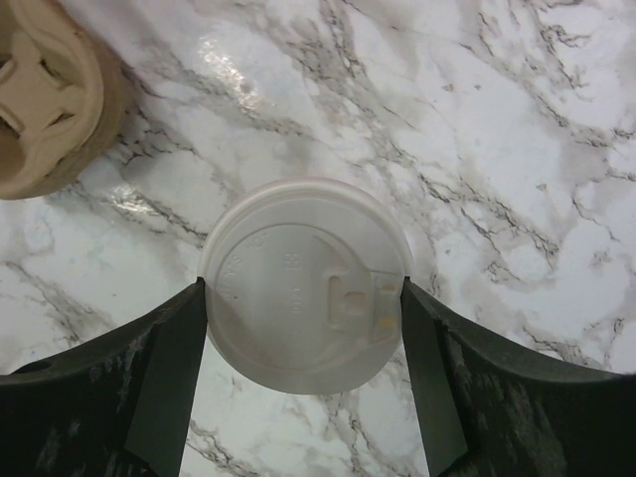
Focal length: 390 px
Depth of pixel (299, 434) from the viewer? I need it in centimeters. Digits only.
32.2
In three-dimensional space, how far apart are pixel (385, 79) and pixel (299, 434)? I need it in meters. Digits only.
0.285
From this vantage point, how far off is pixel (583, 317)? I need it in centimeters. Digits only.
31.4
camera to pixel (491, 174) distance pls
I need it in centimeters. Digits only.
28.8
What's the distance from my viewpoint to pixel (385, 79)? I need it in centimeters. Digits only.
27.1
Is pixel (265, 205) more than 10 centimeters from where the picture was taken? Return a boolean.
True
